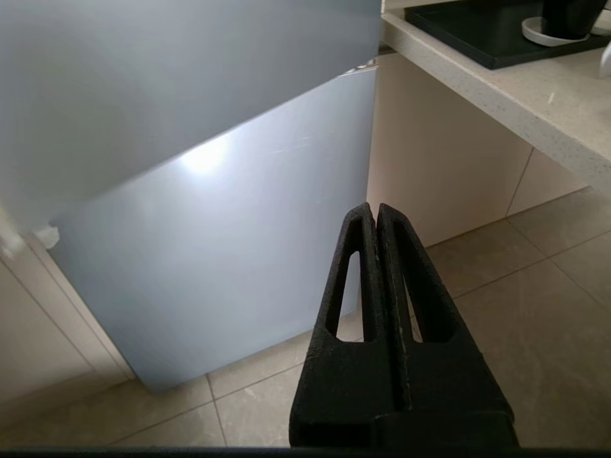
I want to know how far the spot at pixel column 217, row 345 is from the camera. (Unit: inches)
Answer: Roughly 42.9 in from the viewpoint.
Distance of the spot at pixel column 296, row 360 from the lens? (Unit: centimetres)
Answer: Around 117.8 cm.
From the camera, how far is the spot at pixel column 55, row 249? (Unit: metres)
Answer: The camera is 0.727 m from the spot at pixel column 55, row 249.
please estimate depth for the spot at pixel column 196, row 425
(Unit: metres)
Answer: 1.089 m or so.
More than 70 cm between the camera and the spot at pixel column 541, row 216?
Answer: Yep.
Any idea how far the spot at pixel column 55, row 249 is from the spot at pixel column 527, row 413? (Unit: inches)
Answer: Straight line: 45.3 in.
